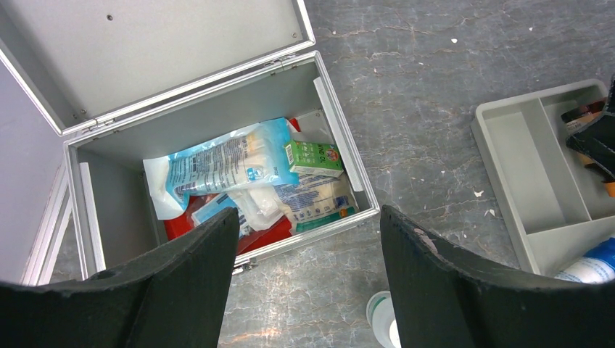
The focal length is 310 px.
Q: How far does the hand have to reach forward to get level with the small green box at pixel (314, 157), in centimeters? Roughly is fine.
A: 15cm
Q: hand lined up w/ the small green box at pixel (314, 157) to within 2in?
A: nope
